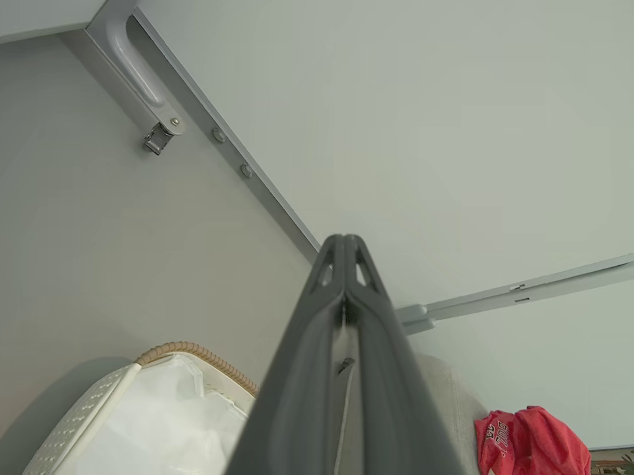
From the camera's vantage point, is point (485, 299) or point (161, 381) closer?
point (161, 381)

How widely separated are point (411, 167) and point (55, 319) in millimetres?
606

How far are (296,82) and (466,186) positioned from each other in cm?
38.5

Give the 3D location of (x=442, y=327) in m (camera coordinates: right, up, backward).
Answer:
(0.362, -0.259, -0.909)

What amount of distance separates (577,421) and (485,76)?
1225 millimetres

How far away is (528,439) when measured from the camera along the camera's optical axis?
1.669 feet

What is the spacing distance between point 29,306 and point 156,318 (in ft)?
0.514

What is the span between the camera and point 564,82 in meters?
0.471

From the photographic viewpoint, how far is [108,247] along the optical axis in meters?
0.475

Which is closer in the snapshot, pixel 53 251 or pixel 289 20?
pixel 53 251

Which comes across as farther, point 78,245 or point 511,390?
point 511,390

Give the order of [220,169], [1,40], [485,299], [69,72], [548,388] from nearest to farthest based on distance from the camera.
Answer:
[1,40], [69,72], [220,169], [485,299], [548,388]

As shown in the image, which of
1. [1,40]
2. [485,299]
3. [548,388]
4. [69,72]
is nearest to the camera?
[1,40]

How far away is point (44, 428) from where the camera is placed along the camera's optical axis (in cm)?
35.6

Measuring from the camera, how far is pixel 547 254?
68.6cm

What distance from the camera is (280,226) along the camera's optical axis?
829 millimetres

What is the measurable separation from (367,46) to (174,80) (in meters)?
0.395

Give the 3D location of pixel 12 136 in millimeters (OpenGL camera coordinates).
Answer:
(-393, 130, -413)

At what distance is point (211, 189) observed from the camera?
0.673 meters

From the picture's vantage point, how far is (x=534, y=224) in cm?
64.7

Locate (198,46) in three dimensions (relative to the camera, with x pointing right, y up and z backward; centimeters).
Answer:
(-21.2, 34.3, -56.9)

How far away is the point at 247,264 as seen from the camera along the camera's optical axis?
693mm

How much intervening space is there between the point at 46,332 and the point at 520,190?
0.782 meters
